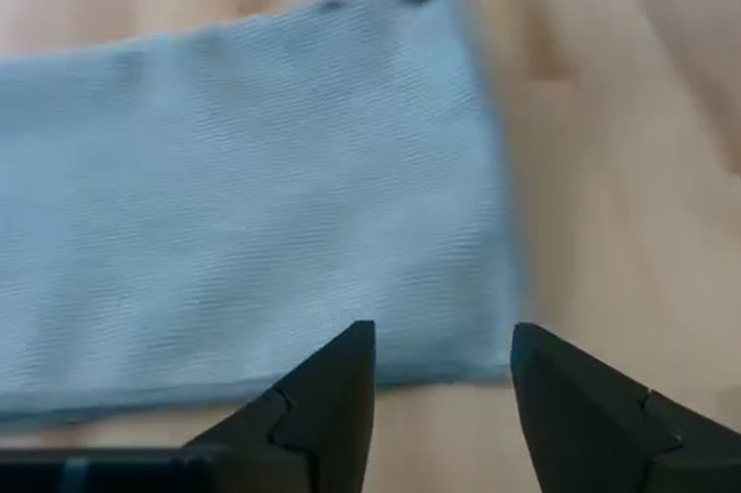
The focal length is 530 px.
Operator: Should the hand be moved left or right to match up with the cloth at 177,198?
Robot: left
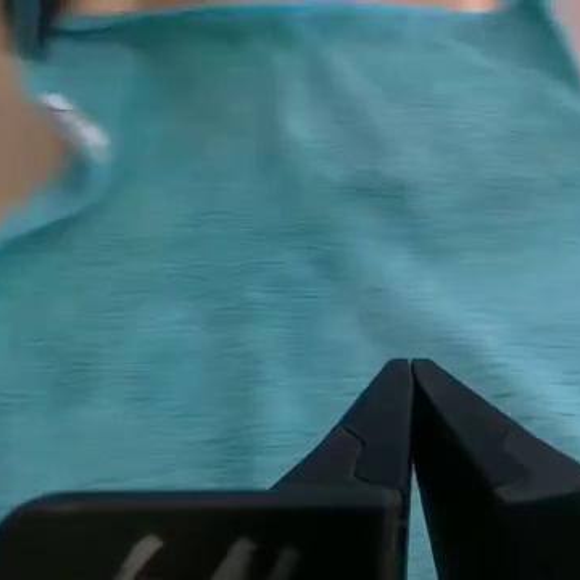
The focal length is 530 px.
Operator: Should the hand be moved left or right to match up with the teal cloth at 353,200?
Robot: left
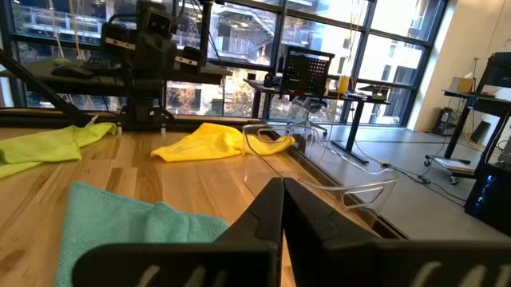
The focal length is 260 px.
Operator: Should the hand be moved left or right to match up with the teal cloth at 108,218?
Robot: left
